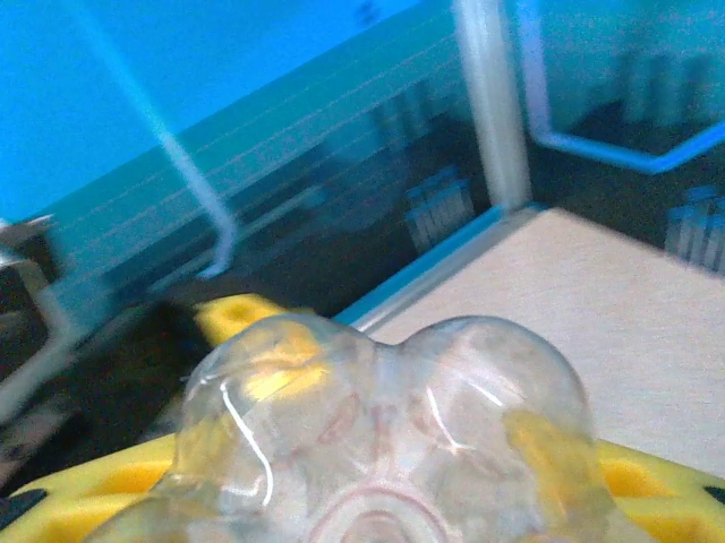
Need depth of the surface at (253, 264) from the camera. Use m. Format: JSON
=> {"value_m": 0.71}
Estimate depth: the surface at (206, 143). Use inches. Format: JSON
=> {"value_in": 23}
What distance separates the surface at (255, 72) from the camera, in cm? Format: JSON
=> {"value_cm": 59}
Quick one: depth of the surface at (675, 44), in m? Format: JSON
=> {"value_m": 0.49}
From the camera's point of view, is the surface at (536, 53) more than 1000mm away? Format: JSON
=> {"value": false}
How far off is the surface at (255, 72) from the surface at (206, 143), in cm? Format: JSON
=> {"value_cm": 11}
